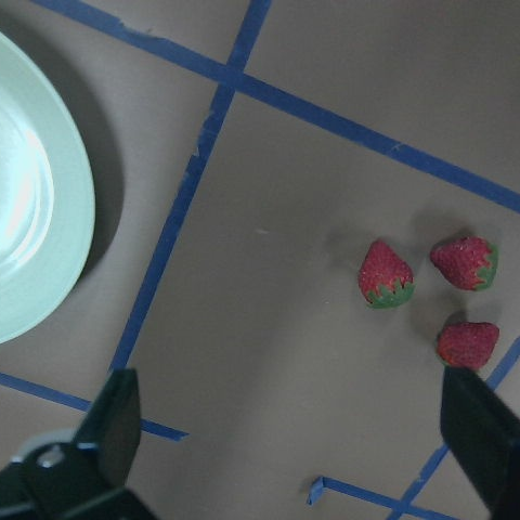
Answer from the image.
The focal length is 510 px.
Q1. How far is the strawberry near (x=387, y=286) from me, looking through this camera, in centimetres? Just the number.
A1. 28.4

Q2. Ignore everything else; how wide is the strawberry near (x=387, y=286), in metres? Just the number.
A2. 0.032

